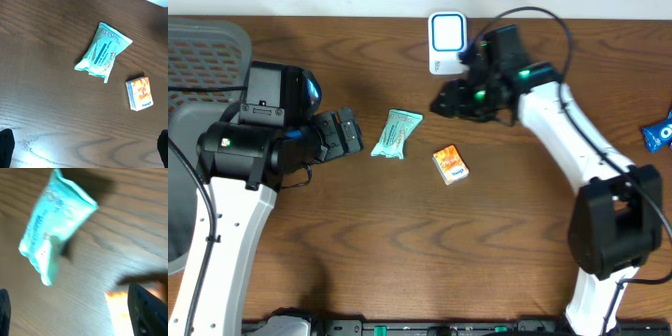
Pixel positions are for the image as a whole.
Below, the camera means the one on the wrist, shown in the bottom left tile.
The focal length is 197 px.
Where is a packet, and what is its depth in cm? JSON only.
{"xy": [52, 222], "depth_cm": 21.3}
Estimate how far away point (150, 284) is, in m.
0.194
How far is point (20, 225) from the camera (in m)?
0.301
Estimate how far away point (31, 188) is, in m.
0.278
